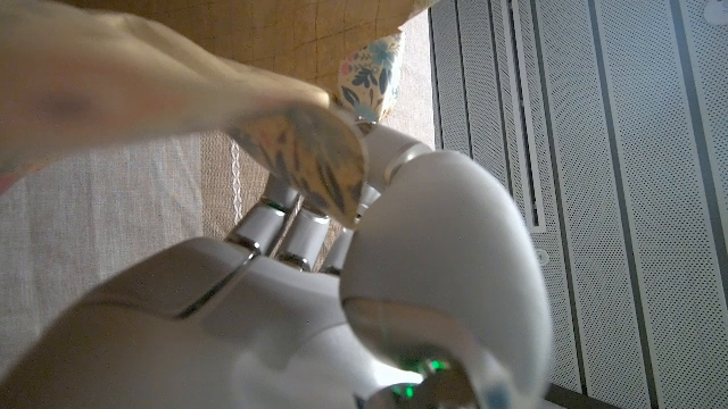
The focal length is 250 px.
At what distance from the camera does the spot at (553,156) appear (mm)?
1093
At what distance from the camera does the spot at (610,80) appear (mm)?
947
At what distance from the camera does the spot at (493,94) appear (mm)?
1323
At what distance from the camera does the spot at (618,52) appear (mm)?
933
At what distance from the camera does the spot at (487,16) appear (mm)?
1376
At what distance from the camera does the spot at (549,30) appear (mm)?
1118
